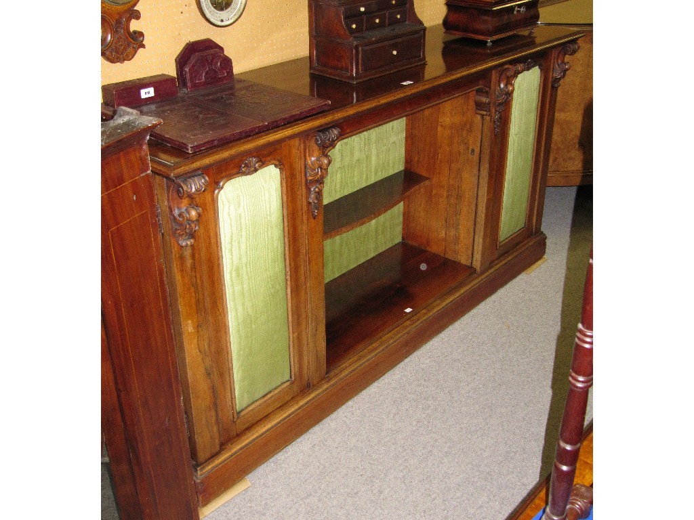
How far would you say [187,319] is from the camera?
2.24 m

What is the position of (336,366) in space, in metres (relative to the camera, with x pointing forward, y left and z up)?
(2.93, 0.04, -0.44)

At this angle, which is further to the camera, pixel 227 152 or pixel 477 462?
pixel 477 462

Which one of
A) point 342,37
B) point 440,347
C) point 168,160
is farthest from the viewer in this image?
point 440,347

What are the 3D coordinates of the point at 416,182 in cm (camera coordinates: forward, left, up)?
(349, -34, 38)

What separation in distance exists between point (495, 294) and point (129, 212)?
2.62 meters

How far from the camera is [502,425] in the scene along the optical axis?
2.94 metres

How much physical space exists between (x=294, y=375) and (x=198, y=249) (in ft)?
2.52

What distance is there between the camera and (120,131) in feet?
4.92

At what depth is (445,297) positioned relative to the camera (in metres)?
3.46

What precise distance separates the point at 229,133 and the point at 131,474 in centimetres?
98

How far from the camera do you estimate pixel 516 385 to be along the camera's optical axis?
10.4 feet

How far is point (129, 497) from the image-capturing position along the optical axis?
1.88m

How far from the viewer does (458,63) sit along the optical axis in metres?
2.97

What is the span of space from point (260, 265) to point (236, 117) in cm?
51

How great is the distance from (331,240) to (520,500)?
1462 mm

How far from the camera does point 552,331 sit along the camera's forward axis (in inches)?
140

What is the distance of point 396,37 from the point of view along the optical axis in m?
2.80

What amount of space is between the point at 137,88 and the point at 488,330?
2.11m

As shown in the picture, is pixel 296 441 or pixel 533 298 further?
pixel 533 298

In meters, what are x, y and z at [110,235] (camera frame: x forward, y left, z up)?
(1.55, 0.52, 0.05)

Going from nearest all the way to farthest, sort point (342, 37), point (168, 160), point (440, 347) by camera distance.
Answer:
1. point (168, 160)
2. point (342, 37)
3. point (440, 347)

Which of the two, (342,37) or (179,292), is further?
(342,37)
